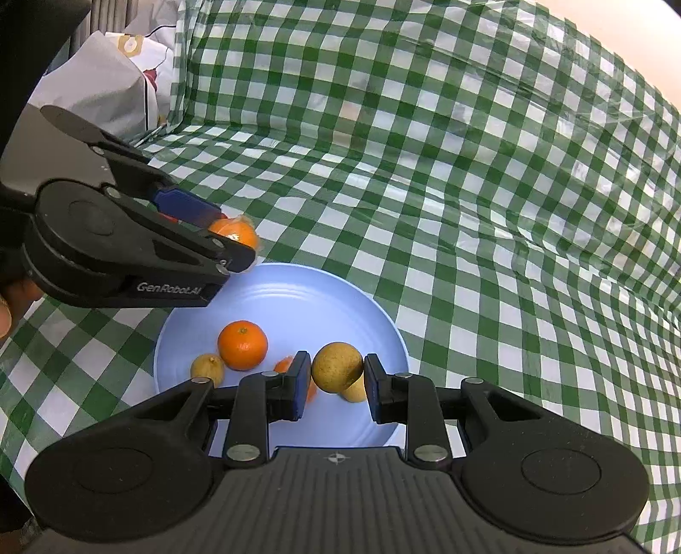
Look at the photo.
If the frame were rotated by two half-turns, where would the yellow-green fruit at (x=337, y=367) sit relative to the small yellow fruit at (x=207, y=369), left or right?
Options: right | left
Answer: right
In the camera's view, should the gripper head right or left to get from the small yellow fruit at (x=207, y=369) to the yellow-green fruit at (x=337, y=367)?
Options: right | left
Answer: right
